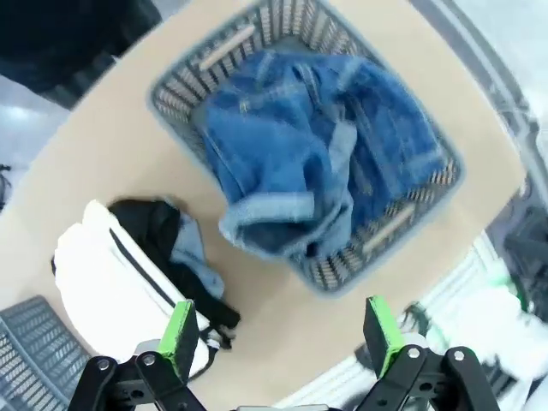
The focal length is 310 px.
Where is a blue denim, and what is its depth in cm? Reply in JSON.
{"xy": [282, 126], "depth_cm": 28.0}
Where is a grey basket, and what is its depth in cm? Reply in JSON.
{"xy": [305, 26], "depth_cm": 35.6}
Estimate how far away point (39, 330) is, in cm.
38.6
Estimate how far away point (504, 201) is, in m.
0.425
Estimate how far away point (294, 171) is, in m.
0.244
